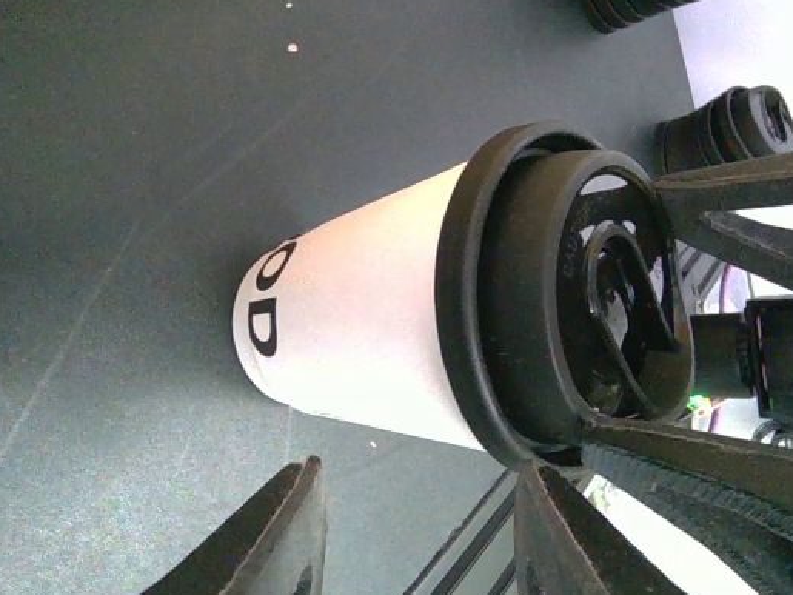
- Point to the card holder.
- card holder not found
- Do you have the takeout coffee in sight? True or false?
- true
